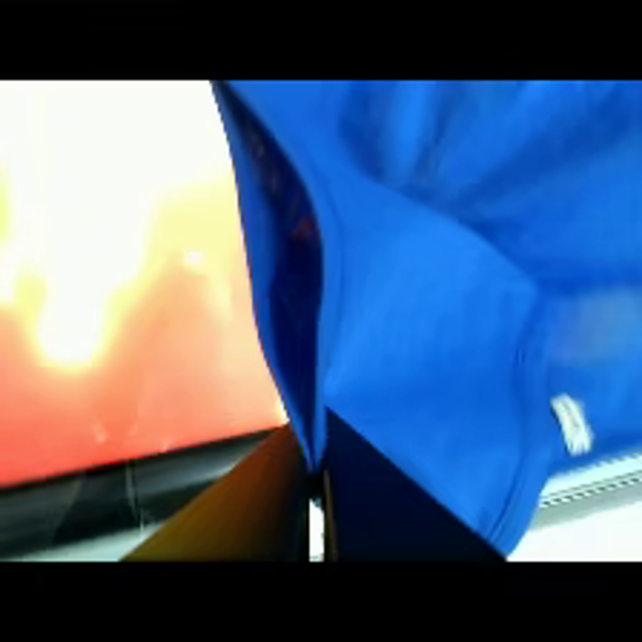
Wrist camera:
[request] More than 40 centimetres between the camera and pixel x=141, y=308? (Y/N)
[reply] N
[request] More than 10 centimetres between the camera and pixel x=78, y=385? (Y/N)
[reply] Y
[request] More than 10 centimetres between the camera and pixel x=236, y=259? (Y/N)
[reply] Y
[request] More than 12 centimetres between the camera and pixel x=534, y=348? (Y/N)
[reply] Y
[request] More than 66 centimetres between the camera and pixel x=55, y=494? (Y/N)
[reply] N
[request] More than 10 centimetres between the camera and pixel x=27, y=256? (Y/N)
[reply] Y
